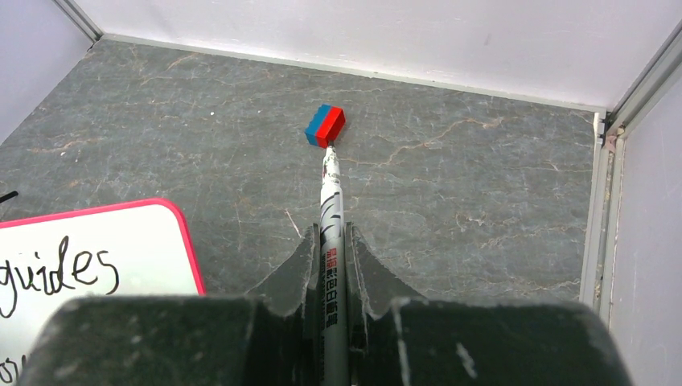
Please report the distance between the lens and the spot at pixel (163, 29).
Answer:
801 mm
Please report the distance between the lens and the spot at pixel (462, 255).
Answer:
454 mm
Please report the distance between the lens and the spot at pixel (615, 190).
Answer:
460 mm
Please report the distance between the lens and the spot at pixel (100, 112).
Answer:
739 mm
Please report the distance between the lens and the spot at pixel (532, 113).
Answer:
535 mm
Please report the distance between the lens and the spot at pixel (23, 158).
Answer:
715 mm
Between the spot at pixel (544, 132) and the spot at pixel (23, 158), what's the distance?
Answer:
981 mm
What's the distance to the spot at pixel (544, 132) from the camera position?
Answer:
516 mm
